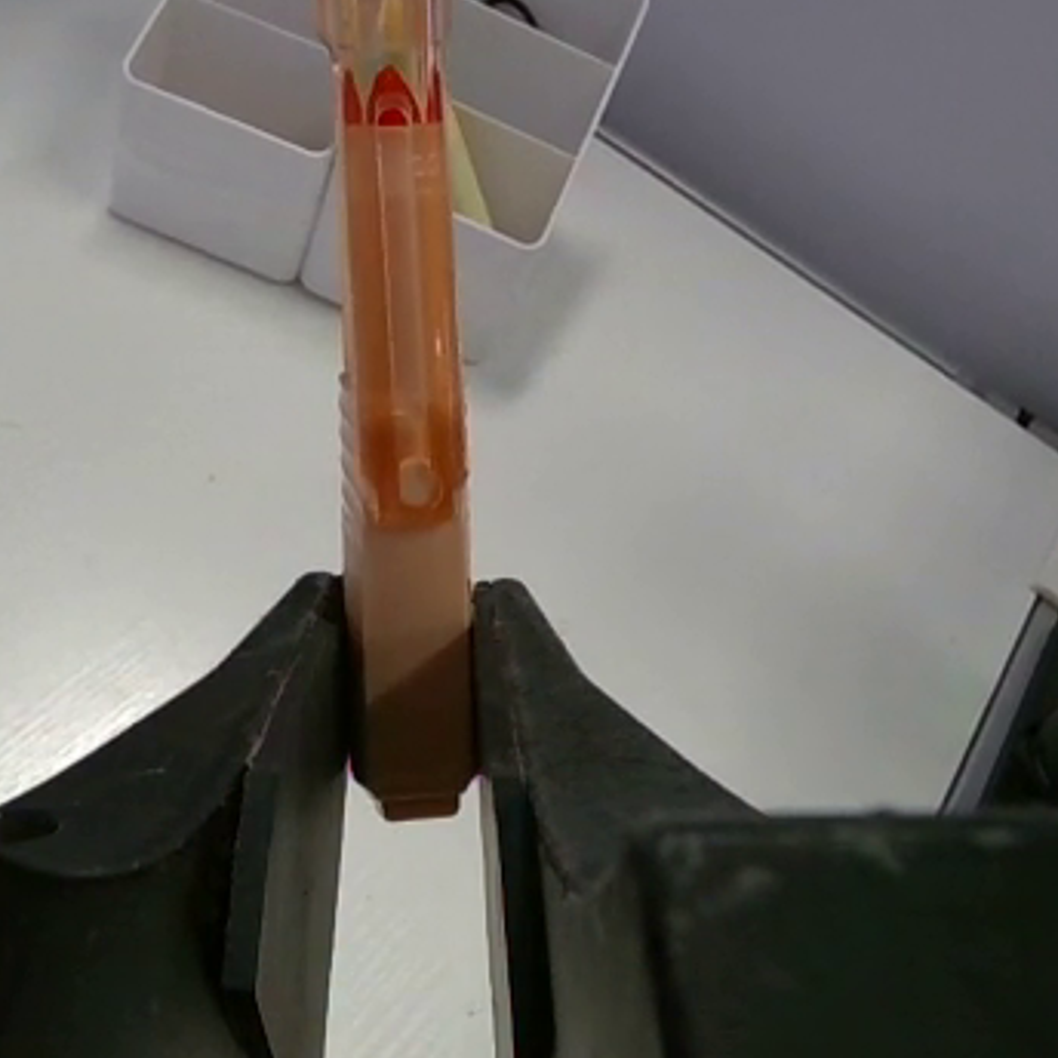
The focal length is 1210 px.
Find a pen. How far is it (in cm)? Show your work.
Position in the image: (398, 269)
Edges: (346, 307), (457, 302)
Apparent span = √((457 - 346)² + (307 - 302)²) = 111 px
Actual span ≈ 1.1 cm
Distance from the camera = focal length × actual span / apparent span = 1210 × 1.1 / 111 = 12.0 cm
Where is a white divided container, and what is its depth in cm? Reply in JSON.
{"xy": [222, 99], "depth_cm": 53.1}
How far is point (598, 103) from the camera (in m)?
0.545
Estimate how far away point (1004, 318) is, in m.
0.707
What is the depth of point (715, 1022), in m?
0.031
